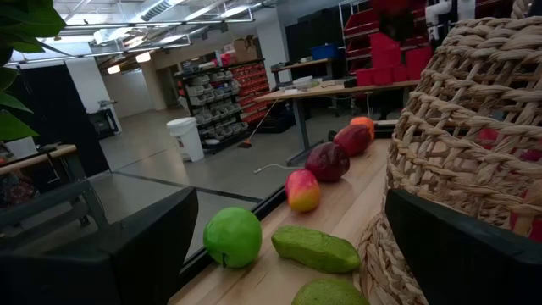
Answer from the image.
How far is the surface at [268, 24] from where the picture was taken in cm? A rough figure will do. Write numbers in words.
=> Five hundred thirty-eight centimetres
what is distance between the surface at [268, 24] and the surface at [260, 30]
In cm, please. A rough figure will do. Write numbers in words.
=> Twenty-two centimetres
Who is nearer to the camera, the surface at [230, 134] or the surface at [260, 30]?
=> The surface at [230, 134]
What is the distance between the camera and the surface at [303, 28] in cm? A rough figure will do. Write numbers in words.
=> Four hundred seventy centimetres
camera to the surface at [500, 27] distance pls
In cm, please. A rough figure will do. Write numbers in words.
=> Nineteen centimetres
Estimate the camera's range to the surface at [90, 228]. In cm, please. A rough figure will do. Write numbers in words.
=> Two hundred fifty centimetres
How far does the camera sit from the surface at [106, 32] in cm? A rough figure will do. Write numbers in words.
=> Five hundred seven centimetres
